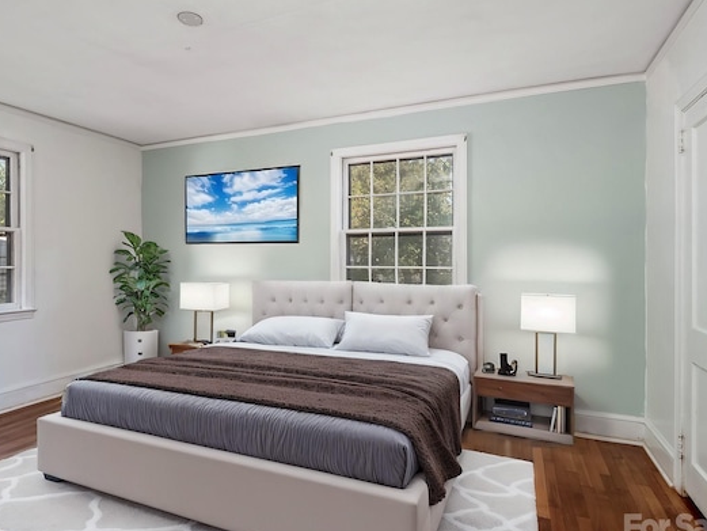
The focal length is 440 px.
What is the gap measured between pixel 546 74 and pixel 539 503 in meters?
2.87

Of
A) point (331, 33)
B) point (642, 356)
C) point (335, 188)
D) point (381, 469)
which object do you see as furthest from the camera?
point (335, 188)

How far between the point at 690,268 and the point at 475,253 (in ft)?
4.89

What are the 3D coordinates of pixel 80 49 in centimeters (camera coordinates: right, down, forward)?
(-177, -140, 277)

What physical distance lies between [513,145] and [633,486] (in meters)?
2.49

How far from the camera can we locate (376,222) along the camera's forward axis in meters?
4.16

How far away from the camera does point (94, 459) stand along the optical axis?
2281 mm

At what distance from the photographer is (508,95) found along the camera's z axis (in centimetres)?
364

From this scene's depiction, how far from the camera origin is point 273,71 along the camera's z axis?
3168mm

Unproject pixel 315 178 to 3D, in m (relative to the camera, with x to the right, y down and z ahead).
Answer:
(-0.38, -0.85, 4.31)

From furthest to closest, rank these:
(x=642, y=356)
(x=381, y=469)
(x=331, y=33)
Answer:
(x=642, y=356)
(x=331, y=33)
(x=381, y=469)

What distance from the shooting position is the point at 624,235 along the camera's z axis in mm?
3363

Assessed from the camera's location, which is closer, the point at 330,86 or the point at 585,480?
the point at 585,480

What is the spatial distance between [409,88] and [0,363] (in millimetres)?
4167

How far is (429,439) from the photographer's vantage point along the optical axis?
206 centimetres

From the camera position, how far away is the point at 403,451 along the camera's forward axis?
5.79 ft

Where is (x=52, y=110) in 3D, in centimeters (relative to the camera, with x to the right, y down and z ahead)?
(-274, -140, 386)

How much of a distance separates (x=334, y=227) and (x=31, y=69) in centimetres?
263

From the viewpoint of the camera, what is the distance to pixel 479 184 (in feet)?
12.3

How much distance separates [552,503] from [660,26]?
2793 mm

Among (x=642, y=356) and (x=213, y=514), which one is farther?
(x=642, y=356)

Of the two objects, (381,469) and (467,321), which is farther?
(467,321)

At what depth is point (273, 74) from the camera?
321 cm
